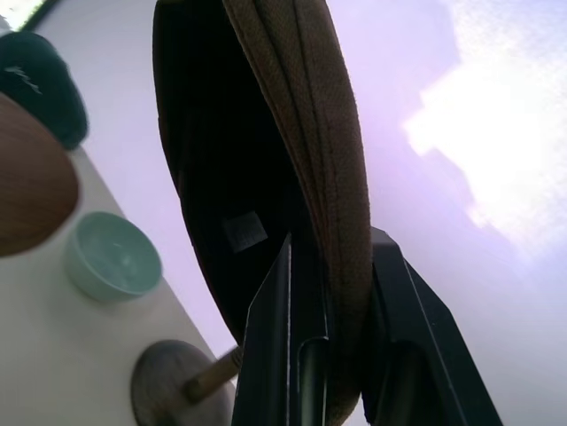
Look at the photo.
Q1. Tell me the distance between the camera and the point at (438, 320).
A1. Approx. 61 millimeters.

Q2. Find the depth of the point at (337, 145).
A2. Approx. 63 millimeters.

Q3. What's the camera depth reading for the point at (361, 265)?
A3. Approx. 65 millimeters.

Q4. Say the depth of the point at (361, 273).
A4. Approx. 65 millimeters.

